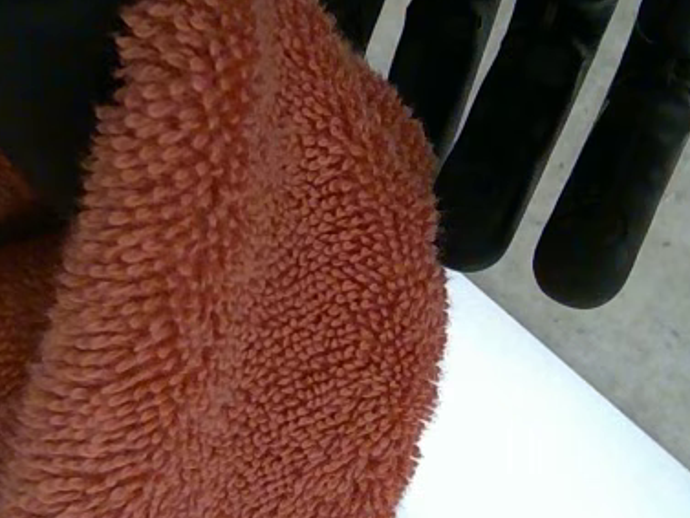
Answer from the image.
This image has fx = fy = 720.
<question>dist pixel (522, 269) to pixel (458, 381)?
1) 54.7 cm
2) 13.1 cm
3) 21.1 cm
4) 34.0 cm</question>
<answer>3</answer>
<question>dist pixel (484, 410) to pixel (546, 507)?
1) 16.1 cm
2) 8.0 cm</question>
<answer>2</answer>
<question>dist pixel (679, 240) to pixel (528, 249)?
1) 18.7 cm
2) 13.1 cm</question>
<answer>2</answer>
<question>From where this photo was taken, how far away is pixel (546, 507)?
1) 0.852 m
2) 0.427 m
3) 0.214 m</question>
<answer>2</answer>
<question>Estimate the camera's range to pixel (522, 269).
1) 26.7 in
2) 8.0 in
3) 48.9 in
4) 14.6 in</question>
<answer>1</answer>
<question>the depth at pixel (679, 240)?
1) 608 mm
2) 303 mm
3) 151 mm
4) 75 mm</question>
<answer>1</answer>
